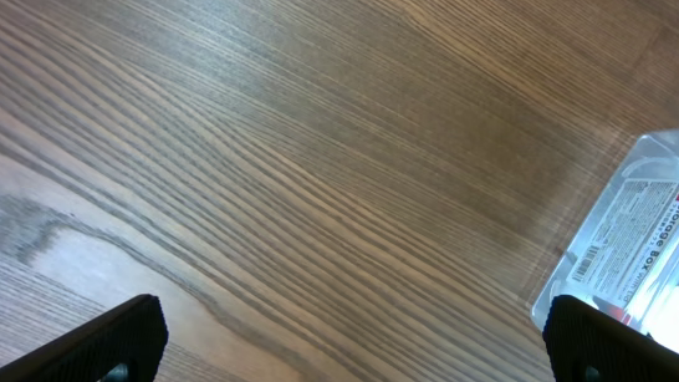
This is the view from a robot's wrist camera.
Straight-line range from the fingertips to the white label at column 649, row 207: 22.3 centimetres.
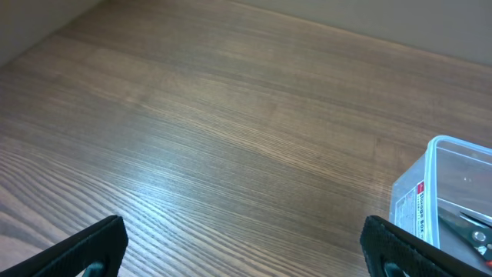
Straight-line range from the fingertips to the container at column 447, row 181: 35.4 centimetres.
